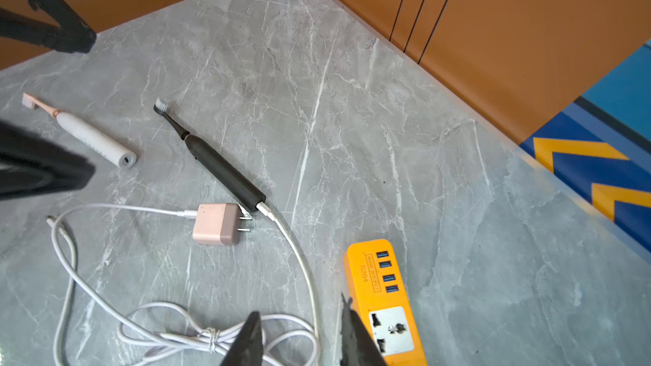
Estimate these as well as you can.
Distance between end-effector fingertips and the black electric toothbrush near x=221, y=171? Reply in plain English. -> Distance from the claw tips to the black electric toothbrush near x=221, y=171 is estimated at 26 cm.
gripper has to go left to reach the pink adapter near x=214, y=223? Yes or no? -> yes
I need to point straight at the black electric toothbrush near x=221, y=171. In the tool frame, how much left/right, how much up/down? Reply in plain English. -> The sideways and vertical offset from the gripper's axis to the black electric toothbrush near x=221, y=171 is 10 cm left and 5 cm down.
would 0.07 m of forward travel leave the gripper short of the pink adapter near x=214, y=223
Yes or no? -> yes
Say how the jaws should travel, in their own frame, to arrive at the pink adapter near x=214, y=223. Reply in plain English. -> In the end effector's frame, the offset from the fingertips to the pink adapter near x=214, y=223 is 10 cm left, 8 cm down and 17 cm forward.
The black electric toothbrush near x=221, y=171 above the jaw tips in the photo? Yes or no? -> Yes.
